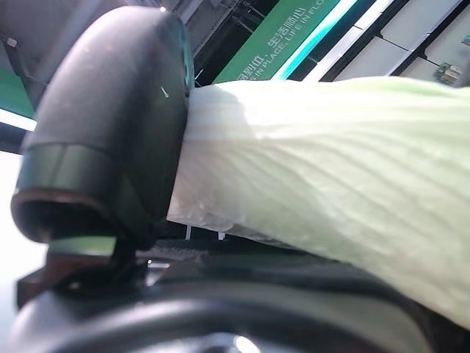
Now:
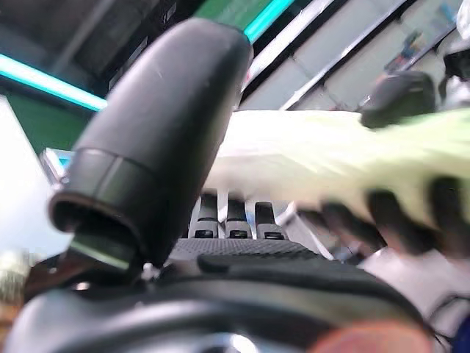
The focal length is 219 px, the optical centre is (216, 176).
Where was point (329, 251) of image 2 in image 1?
hidden
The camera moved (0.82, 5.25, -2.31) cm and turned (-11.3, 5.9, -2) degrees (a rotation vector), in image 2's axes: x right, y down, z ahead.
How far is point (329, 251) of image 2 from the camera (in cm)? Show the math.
Same point in image 1: hidden, so can't triangulate
Estimated depth ≈ 171.9 cm
